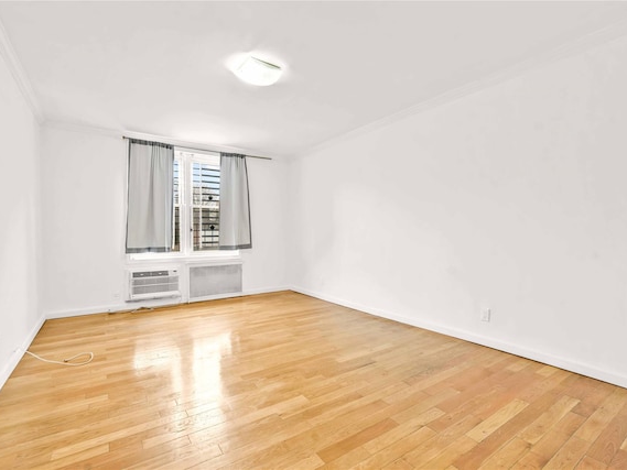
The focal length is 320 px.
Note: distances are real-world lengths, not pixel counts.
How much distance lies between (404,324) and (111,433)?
9.73 feet

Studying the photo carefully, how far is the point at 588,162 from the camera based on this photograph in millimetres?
2363

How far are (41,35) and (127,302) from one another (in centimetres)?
337

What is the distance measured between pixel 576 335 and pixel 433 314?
128 cm

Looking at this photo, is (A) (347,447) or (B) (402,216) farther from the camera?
(B) (402,216)

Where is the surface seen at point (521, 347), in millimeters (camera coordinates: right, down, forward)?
(1834, 989, 2774)

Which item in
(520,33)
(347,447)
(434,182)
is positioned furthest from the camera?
(434,182)

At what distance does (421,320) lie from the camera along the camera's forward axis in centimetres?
362

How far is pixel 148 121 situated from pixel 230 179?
1.57m

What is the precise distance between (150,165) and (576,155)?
501 cm

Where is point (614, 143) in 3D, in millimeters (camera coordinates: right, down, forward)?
(2159, -656, 2244)

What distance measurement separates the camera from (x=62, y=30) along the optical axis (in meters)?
2.32

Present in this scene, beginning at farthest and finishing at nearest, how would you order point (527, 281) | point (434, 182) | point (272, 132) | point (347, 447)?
point (272, 132) → point (434, 182) → point (527, 281) → point (347, 447)

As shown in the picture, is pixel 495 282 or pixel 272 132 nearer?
pixel 495 282

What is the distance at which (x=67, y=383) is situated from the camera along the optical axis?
7.90 feet

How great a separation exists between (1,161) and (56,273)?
7.43 ft

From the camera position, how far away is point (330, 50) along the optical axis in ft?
8.32

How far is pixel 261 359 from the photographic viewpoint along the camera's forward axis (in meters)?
2.81

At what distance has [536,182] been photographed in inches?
105

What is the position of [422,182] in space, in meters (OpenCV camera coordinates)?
(1.24, -0.60, 3.61)

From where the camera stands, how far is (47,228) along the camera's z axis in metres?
4.19

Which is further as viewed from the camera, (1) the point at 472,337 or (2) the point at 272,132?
(2) the point at 272,132

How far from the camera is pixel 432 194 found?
3503 millimetres
